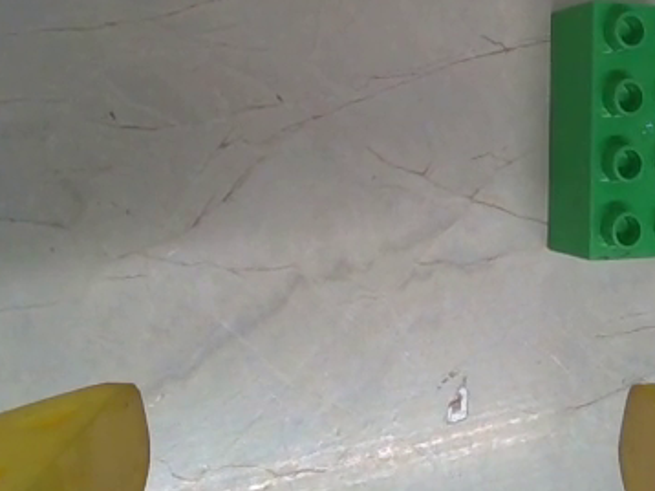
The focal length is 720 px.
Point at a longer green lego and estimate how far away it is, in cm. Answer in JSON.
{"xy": [622, 129], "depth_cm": 17.7}
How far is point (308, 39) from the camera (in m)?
0.17
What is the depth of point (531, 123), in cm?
19.0
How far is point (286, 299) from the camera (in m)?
0.17
